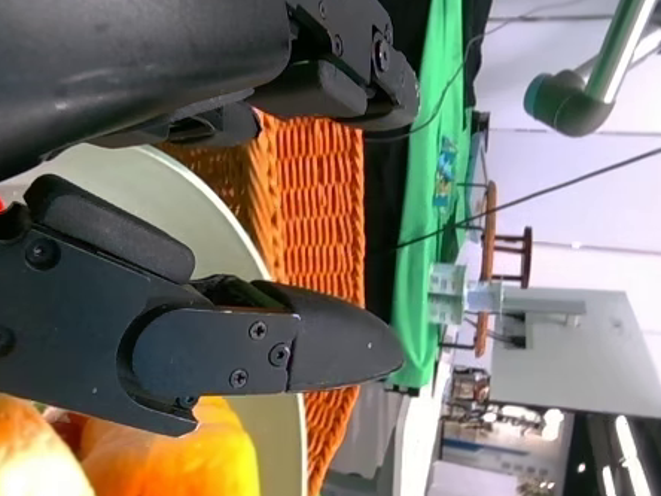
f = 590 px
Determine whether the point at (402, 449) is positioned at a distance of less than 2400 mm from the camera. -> yep
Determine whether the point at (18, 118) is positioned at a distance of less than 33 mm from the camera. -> nope
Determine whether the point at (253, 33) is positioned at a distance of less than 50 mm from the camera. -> nope
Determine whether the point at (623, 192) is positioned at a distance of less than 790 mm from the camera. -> nope
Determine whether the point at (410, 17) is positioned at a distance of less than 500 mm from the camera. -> nope
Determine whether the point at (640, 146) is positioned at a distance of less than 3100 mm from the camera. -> yep
